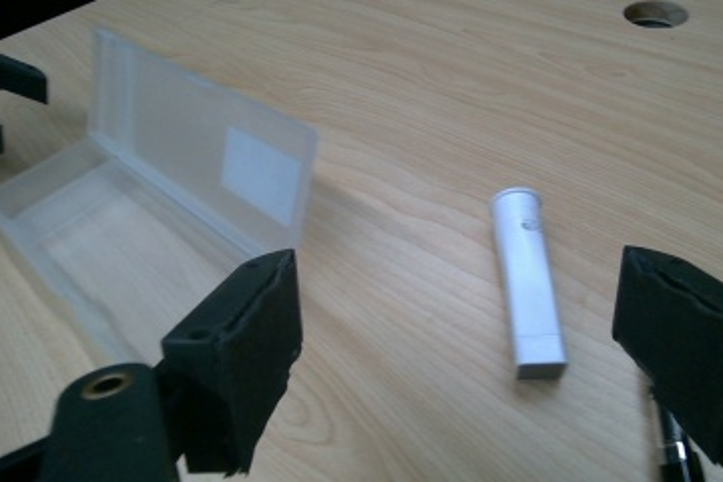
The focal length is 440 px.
Prompt: Width across the white tube, please.
Response: Approximately 1.9 cm.

Prompt: Compute the depth of the white tube in camera coordinates.
Response: Looks like 17.4 cm.

Prompt: how long the white tube is?
Response: Around 9.0 cm long.

